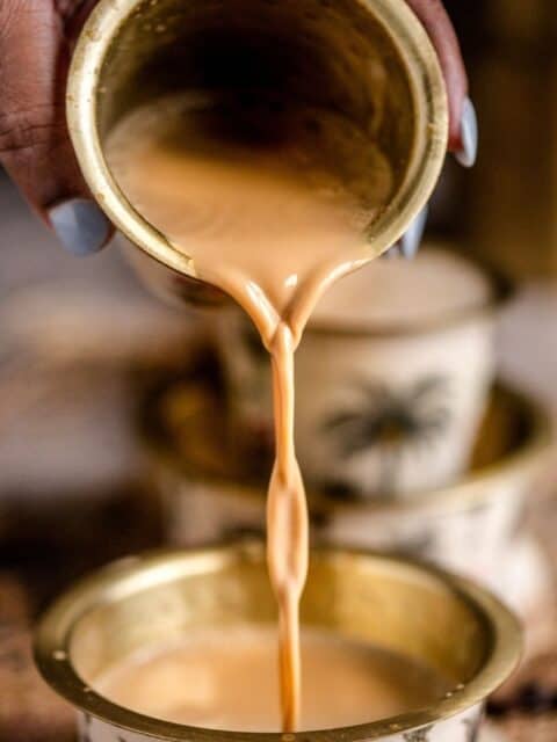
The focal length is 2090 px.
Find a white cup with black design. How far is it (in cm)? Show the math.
Position in the image: (380, 375)
Edge pixels: (247, 437), (507, 291)
Apparent size = sqrt((507 - 247)^2 + (437 - 291)^2) = 298 px
Actual size: about 7.5 cm
Depth = focal length * actual size / apparent size = 2090 * 7.5 / 298 = 52.6 cm
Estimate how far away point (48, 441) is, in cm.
64.4
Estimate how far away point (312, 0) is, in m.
0.415
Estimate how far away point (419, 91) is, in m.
0.408
